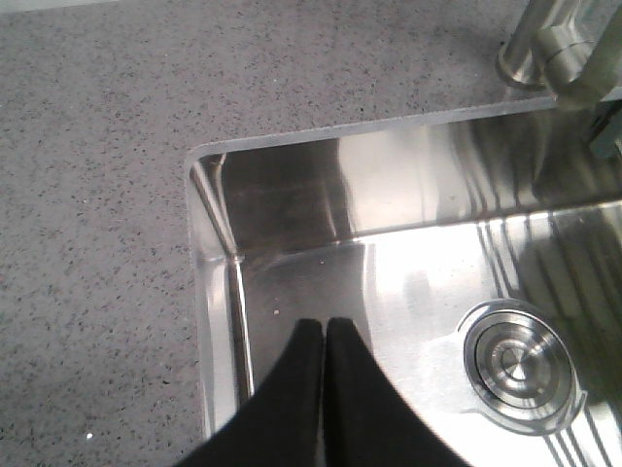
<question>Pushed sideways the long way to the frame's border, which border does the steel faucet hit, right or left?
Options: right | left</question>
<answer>left</answer>
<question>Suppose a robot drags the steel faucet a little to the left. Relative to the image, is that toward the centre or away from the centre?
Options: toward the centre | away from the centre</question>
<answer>toward the centre</answer>
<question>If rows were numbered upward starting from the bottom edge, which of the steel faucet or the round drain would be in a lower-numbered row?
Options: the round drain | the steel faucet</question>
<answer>the round drain</answer>
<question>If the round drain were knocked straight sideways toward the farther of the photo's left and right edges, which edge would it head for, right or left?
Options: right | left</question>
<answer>left</answer>
